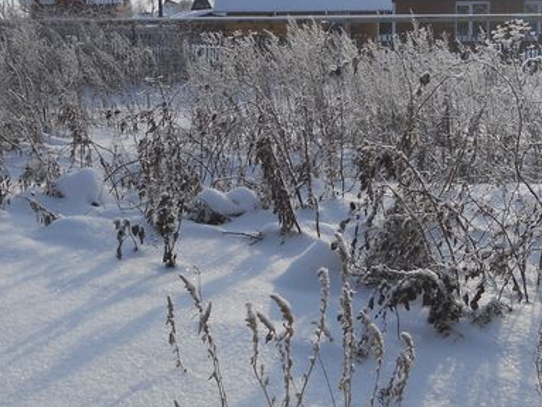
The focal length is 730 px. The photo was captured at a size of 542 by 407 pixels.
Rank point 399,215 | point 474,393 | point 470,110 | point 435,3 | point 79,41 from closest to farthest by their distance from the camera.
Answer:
point 474,393
point 399,215
point 470,110
point 79,41
point 435,3

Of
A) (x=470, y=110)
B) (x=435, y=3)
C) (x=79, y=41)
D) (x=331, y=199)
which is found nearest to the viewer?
(x=331, y=199)

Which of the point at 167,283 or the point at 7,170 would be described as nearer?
the point at 167,283

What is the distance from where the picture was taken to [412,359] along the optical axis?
70.6 inches

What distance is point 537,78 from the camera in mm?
4908

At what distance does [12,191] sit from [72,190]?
0.32m

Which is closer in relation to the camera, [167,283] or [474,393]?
[474,393]

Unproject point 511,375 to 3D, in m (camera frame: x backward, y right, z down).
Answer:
(-2.14, 0.65, 0.46)

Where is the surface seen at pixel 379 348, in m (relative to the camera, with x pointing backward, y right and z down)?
(-1.76, 0.24, 0.33)

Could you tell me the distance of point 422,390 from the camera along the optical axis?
2047mm

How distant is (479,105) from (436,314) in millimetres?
2429

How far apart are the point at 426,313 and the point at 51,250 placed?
1.48 meters

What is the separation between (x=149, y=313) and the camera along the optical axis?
241 cm

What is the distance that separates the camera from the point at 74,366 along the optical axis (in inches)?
79.2

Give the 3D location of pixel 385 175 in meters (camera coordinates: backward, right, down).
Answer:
(-3.30, 0.50, -0.13)

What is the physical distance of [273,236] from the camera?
3.27 m

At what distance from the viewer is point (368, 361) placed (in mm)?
2203

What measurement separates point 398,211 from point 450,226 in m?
0.28

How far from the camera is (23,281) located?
2596 mm

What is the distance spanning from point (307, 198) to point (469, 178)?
2.60ft

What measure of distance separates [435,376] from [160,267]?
3.78 ft

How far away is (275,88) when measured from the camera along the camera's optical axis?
5270mm
